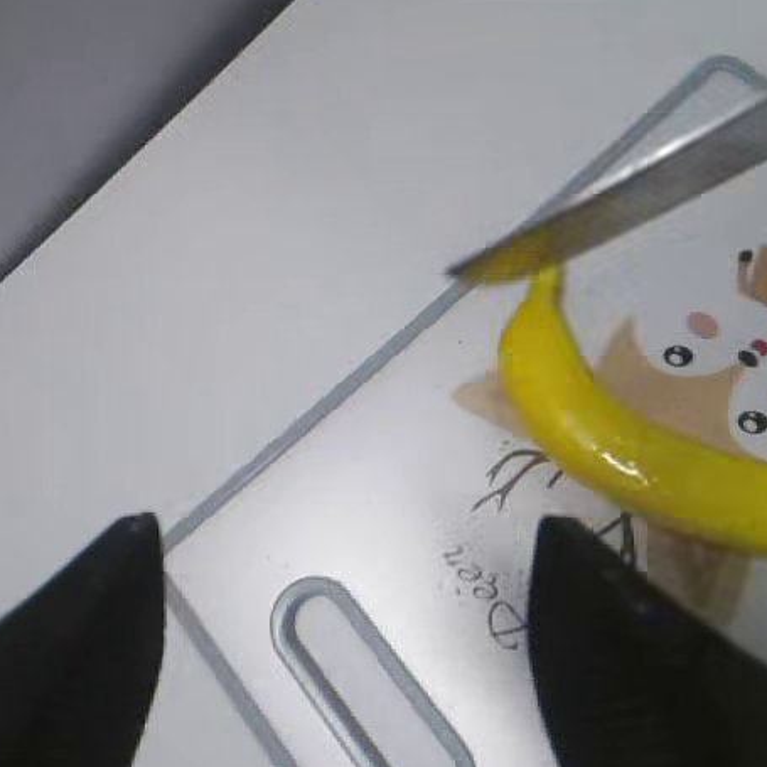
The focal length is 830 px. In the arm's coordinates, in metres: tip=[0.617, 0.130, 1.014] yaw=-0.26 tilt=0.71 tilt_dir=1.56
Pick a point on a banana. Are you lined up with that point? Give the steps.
Banana: pixel (759, 508)
Going straight down, the gripper lands at: (455, 615)
Error right in the picture ≈ 0.112 m
Error up in the picture ≈ 0.037 m
Picture right, in the arm's axes = (cos(yaw), sin(yaw)) = (cos(-0.26), sin(-0.26)) = (0.966, -0.257)
Picture up, in the arm's axes = (-sin(yaw), cos(yaw)) = (0.257, 0.966)
Move = error right * picture right + error up * picture up = 0.112 * (0.966, -0.257) + 0.037 * (0.257, 0.966) = (0.118, 0.007) m
Goal = tip + move = (0.617, 0.130) + (0.118, 0.007) = (0.735, 0.137) m
Distance to move = sqrt(0.118^2 + 0.007^2) = 0.118 m
Lined up (within 0.02 m)? 0.118 >= 0.02, so no
